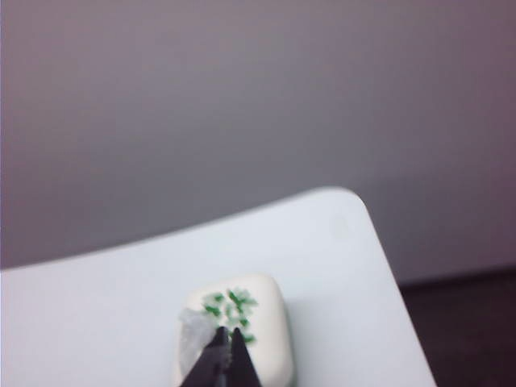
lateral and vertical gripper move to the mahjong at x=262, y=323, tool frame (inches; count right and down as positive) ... [0.2, 5.7]
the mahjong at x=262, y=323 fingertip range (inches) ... 7.4
